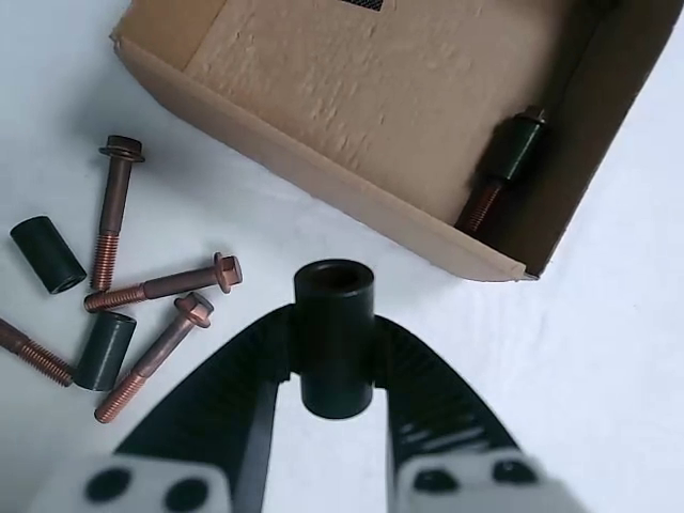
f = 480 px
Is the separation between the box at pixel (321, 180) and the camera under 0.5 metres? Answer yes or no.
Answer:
yes
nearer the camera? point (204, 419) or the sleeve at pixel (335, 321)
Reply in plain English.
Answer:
For point (204, 419) versus the sleeve at pixel (335, 321), closer to the camera is point (204, 419).
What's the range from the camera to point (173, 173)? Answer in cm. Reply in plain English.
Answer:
The depth of point (173, 173) is 24.4 centimetres.
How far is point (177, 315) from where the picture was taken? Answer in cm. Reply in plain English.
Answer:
Point (177, 315) lies at roughly 23.1 centimetres from the camera.
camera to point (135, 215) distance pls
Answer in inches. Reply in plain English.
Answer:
From where the picture was taken, point (135, 215) is about 9.4 inches away.
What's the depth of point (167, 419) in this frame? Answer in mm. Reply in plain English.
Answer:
Seen from the camera, point (167, 419) lies at a depth of 91 millimetres.
